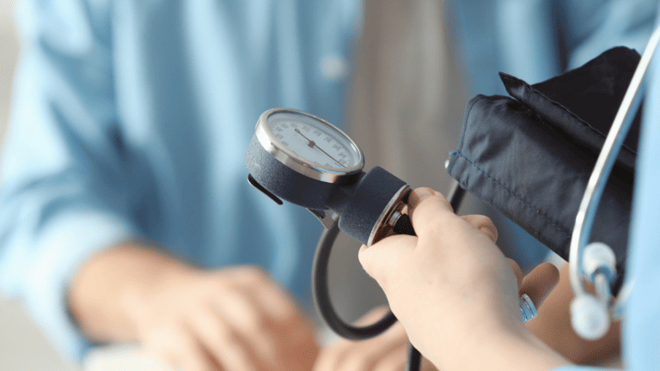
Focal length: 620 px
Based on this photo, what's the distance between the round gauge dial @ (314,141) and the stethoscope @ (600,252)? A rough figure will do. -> 16 centimeters.
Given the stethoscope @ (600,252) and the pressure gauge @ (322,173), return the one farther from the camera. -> The pressure gauge.
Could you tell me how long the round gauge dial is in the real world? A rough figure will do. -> 6 centimeters.
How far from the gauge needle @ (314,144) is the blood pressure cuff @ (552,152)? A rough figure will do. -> 13 centimeters.
